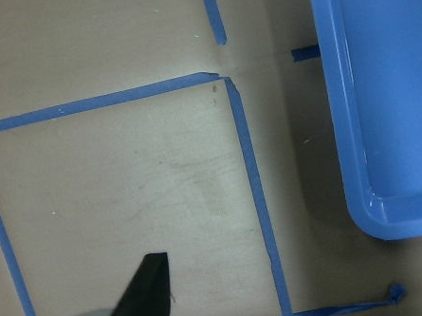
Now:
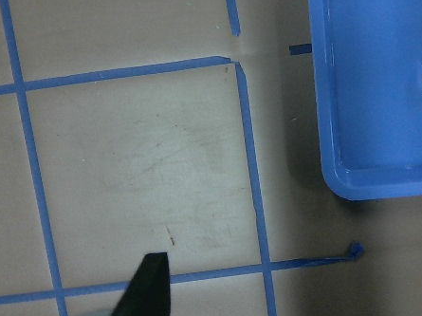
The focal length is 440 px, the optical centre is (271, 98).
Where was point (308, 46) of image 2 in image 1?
[315, 48]
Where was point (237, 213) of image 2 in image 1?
[247, 261]
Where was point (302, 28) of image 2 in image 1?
[304, 26]
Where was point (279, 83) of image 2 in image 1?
[282, 98]
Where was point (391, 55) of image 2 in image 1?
out of view
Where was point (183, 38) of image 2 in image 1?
[155, 54]
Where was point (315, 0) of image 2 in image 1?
out of view
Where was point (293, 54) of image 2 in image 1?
[297, 60]
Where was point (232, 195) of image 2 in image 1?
[239, 240]
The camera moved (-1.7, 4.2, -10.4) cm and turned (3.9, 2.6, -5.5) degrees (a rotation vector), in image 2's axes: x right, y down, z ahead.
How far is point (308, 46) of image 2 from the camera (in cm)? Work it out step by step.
Same point in image 1: (315, 48)
Lens distortion: small
Corrected for the turn = (315, 48) rotated by (-3.9, -2.6, 5.5) degrees = (298, 82)
Shift in y = 82 − 46 = 36 px
Pixels from centre = 82 − 98 = -16 px
Depth = (focal length × move down − pixels from centre × move ahead) ÷ shift = (440 × 4.2 − (-16) × (-10.4)) ÷ 36 = (1848 − 166.4) ÷ 36 = 1681.6 ÷ 36 = 46.7 cm
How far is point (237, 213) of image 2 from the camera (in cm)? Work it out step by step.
Same point in image 1: (247, 261)
Lens distortion: small
Corrected for the turn = (247, 261) rotated by (-3.9, -2.6, 5.5) degrees = (208, 293)
Shift in y = 293 − 213 = 80 px
Pixels from centre = 293 − 98 = 195 px
Depth = (focal length × move down − pixels from centre × move ahead) ÷ shift = (440 × 4.2 − 195 × (-10.4)) ÷ 80 = (1848 − (-2028)) ÷ 80 = 3876 ÷ 80 = 48.5 cm
